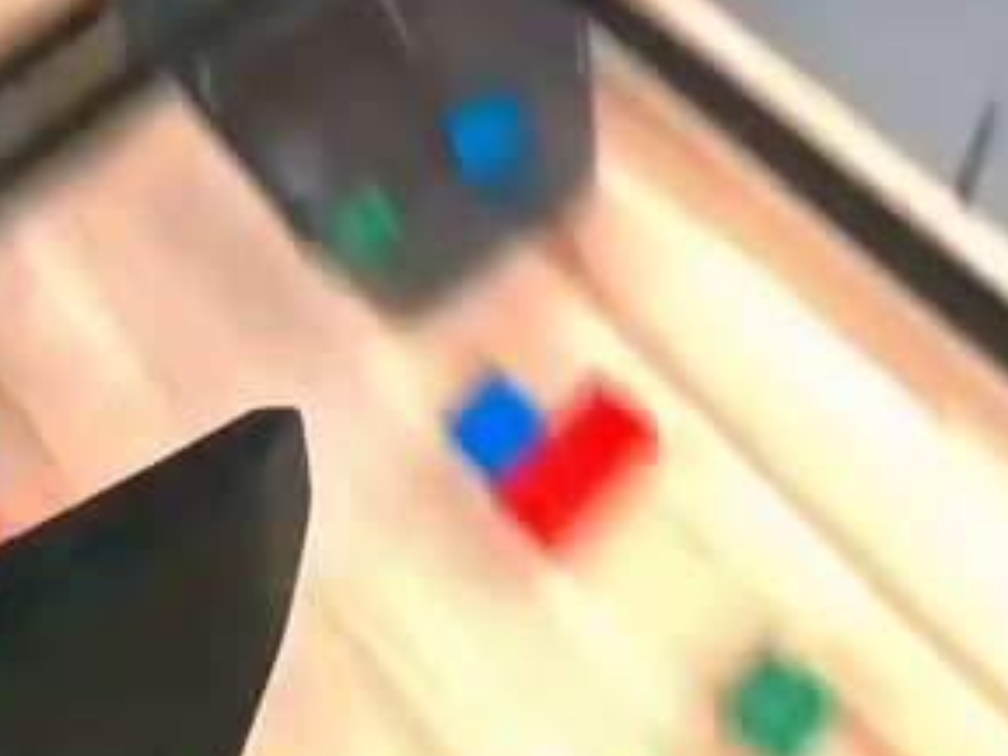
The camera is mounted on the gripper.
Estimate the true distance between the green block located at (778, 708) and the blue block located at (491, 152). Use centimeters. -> ~24 centimeters
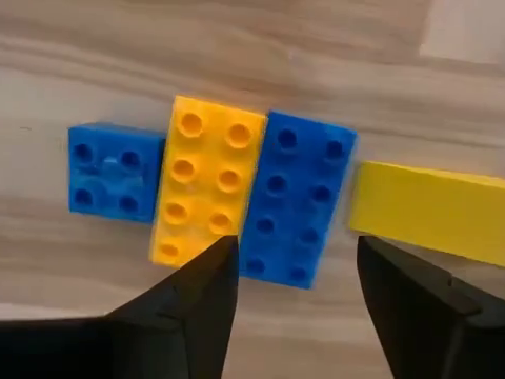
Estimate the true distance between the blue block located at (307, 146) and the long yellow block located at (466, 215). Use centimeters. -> ~7 centimeters
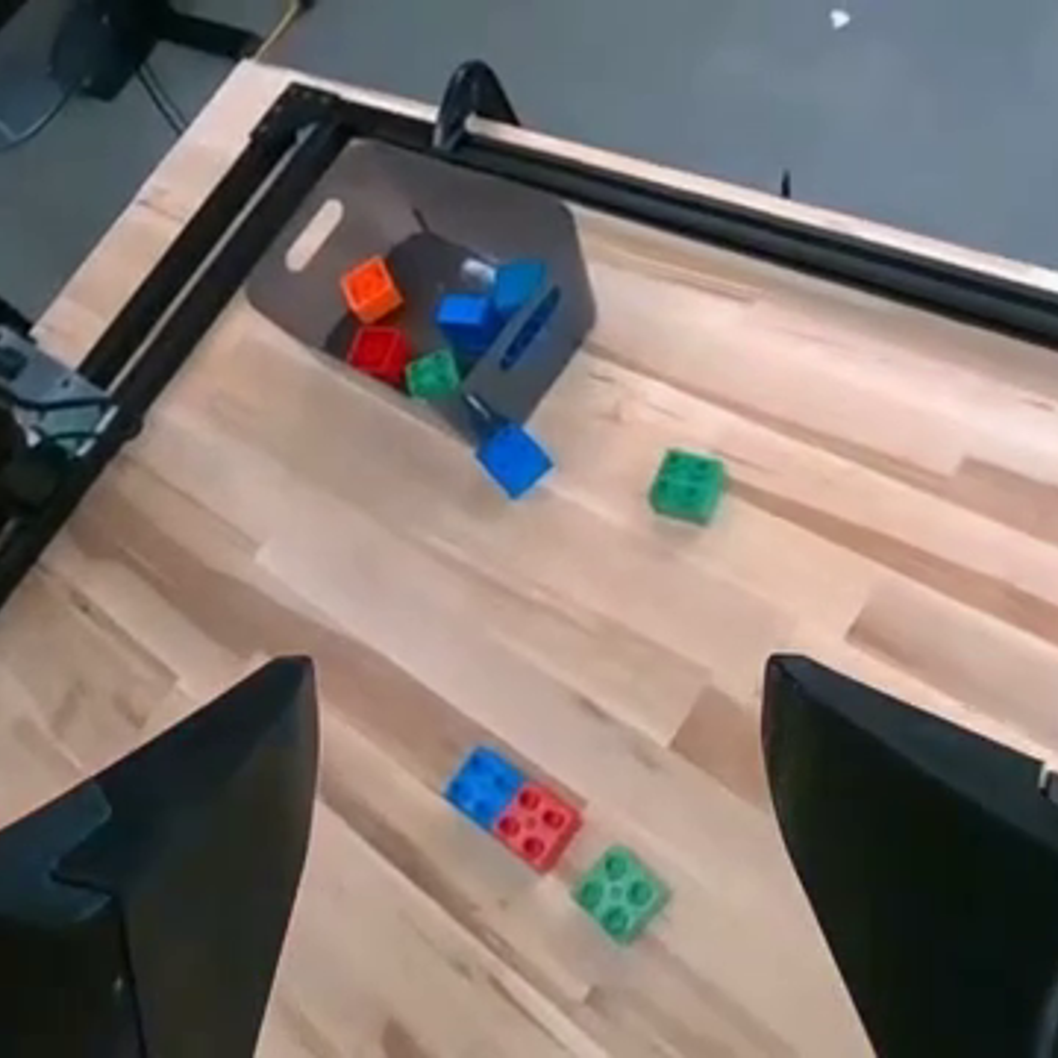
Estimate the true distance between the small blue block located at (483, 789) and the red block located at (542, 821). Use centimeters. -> ~3 centimeters
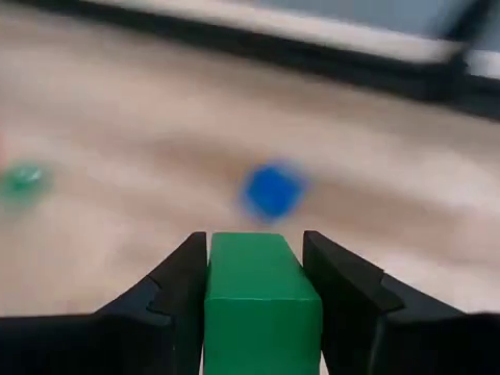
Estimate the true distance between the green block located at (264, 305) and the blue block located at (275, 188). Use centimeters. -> ~16 centimeters
